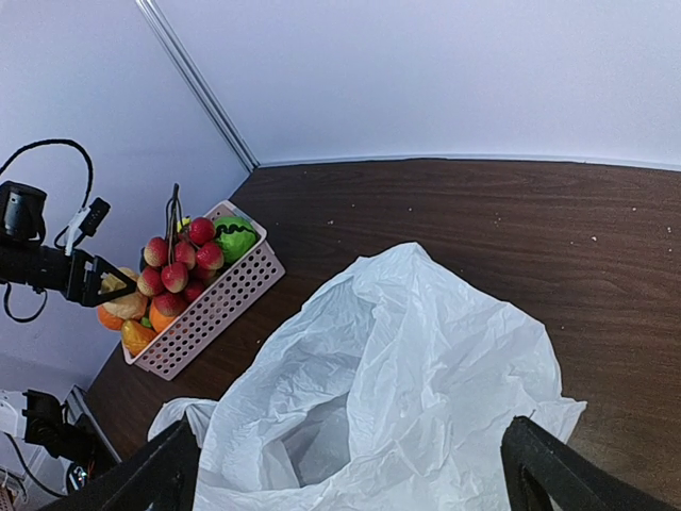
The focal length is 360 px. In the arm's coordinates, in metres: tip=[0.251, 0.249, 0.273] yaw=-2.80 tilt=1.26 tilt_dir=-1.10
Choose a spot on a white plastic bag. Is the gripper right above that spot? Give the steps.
White plastic bag: at (377, 404)
Spot straight below the gripper: (445, 498)
Offset right in the picture ≈ -0.034 m
Offset up in the picture ≈ 0.069 m
Picture right, in the arm's axes = (cos(yaw), sin(yaw)) = (cos(-2.80), sin(-2.80)) = (-0.942, -0.335)
Picture up, in the arm's axes = (-sin(yaw), cos(yaw)) = (0.335, -0.942)
Move = offset right × picture right + offset up × picture up = -0.034 × (-0.942, -0.335) + 0.069 × (0.335, -0.942) = (0.055, -0.054) m
Goal = tip + move = (0.251, 0.249) + (0.055, -0.054) = (0.306, 0.195) m
Distance to move = √(0.055² + (-0.054)²) = 0.077 m
Lined up (within 0.02 m)? 0.077 ≥ 0.02, so no
